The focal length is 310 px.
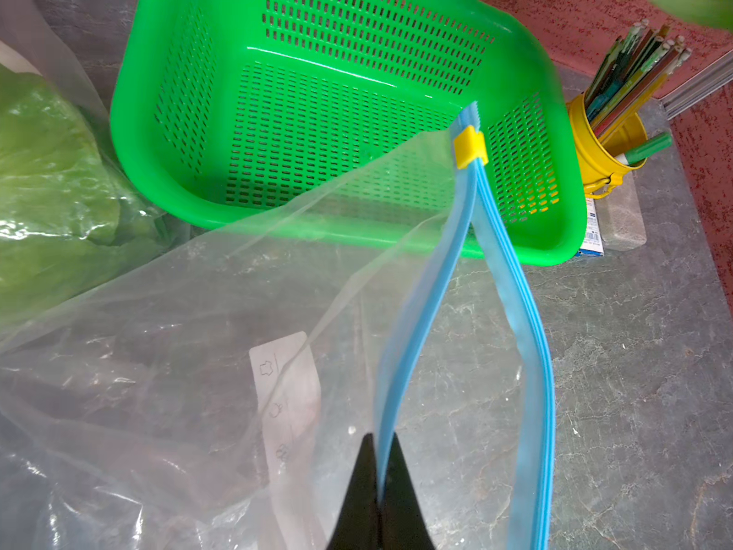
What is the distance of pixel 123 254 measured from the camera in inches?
7.72

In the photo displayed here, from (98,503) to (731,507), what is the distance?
0.682 m

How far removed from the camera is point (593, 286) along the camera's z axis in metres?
0.403

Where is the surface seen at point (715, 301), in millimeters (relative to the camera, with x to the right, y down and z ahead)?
(567, 40, 476)

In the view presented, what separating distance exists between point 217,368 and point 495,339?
274 millimetres

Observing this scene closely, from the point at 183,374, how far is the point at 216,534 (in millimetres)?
108

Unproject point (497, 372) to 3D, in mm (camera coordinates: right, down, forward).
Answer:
(142, 99, 327)

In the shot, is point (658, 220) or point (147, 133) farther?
point (658, 220)

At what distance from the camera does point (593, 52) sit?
519mm

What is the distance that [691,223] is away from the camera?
1.672ft

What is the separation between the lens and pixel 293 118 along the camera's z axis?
1.053 feet

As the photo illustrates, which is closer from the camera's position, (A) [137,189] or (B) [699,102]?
(A) [137,189]

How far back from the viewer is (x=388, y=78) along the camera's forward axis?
364 millimetres

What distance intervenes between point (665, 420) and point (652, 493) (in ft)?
0.293

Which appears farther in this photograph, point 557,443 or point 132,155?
point 557,443

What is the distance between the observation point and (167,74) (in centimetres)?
21.6

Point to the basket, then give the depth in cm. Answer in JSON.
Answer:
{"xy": [521, 57], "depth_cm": 33.7}

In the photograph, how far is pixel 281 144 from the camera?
311 millimetres
